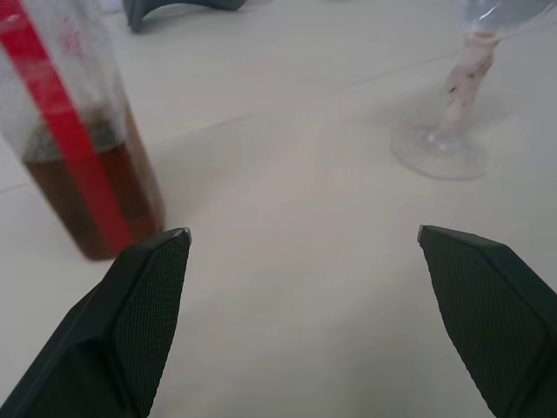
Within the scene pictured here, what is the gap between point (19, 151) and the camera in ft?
0.433

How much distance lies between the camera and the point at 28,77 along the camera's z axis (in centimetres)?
11.1

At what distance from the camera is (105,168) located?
0.468 ft

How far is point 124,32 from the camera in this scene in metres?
0.429

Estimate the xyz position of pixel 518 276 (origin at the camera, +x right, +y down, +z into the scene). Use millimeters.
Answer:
(47, 13, 67)

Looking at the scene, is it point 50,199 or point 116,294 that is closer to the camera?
point 116,294

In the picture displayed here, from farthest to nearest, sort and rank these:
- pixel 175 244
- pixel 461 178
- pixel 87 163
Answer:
pixel 461 178 > pixel 87 163 > pixel 175 244

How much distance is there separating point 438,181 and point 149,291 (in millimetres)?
200

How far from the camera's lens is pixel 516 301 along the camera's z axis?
0.062 meters

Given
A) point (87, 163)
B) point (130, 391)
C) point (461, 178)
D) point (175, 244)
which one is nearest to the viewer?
point (130, 391)

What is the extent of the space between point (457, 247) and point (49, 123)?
0.459ft

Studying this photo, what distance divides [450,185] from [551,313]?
0.564 ft

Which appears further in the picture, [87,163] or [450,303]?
[87,163]

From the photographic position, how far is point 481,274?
0.236ft

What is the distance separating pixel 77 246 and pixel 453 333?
169 millimetres

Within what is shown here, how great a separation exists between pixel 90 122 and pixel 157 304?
0.090 metres

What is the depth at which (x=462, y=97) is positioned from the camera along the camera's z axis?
8.57 inches

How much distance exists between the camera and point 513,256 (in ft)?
0.238

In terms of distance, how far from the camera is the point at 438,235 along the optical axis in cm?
9.3

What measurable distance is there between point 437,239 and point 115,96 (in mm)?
129

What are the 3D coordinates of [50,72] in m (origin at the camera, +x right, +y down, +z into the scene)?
(-0.076, -0.047, 0.112)

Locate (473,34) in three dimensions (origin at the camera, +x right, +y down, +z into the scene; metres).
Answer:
(0.113, -0.104, 0.196)

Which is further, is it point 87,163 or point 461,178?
point 461,178
